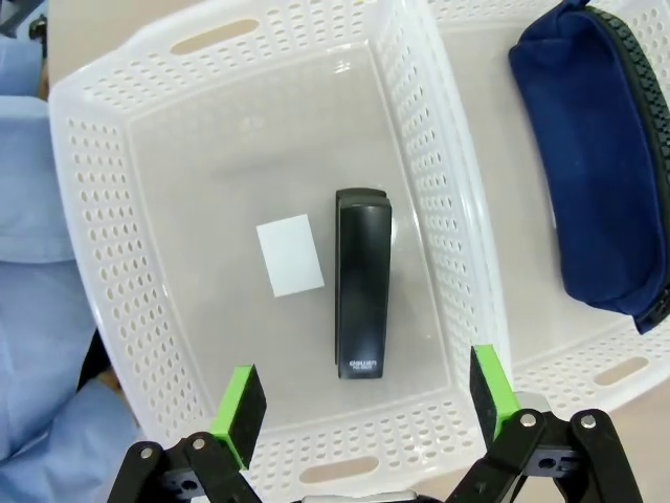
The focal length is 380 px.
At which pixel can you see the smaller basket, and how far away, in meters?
[106,263], 0.193 meters

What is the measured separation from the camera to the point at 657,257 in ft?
0.55

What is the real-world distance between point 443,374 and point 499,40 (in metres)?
0.25

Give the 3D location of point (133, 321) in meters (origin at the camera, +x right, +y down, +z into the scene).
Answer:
(-0.124, 0.039, 0.208)

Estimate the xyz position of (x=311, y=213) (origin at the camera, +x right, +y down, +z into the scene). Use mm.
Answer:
(-17, -29, 249)

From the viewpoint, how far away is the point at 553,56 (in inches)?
7.66

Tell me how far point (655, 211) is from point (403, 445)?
215mm

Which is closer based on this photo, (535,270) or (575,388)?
(575,388)

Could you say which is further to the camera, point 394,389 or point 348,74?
point 394,389

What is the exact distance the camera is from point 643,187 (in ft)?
0.55

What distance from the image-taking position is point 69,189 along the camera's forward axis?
0.17 meters

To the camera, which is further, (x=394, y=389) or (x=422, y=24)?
(x=394, y=389)

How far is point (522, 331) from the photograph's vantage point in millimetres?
263

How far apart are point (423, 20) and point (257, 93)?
0.12 m

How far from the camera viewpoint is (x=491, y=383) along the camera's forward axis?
11.1 cm

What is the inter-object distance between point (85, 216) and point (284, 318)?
0.15m

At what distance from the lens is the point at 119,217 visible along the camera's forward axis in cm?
21.3

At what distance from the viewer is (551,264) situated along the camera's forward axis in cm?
25.6
